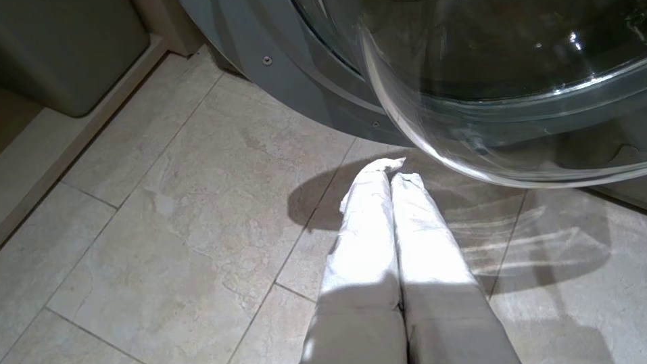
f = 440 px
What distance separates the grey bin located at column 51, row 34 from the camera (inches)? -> 30.6
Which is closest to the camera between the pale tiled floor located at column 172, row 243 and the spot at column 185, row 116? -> pale tiled floor located at column 172, row 243
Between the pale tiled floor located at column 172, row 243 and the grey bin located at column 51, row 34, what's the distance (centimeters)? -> 40.3
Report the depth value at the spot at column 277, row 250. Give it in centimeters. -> 77.6
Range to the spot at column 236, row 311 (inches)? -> 28.7
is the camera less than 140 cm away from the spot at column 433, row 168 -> yes
